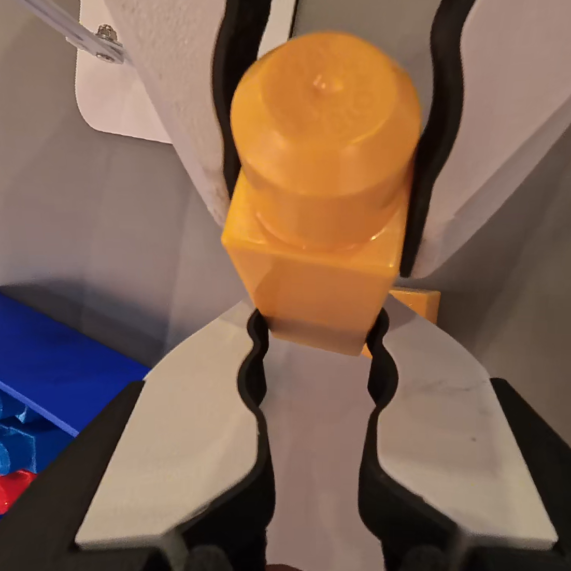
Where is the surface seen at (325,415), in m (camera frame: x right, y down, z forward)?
(0.025, 0.080, 0.244)

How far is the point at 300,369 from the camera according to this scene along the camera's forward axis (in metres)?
0.25

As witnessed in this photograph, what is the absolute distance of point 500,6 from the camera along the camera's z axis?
57 mm

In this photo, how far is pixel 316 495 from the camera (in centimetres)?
24.8

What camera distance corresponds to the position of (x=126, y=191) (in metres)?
0.32

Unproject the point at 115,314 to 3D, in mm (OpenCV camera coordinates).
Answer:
(-128, 26, 330)

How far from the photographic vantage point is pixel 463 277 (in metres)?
0.20

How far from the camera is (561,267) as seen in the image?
18.3 cm

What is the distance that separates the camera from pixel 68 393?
23.3 cm

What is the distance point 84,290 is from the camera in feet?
1.13

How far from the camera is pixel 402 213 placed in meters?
0.07

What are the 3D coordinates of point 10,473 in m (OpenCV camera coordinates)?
(-0.201, 0.141, 0.311)
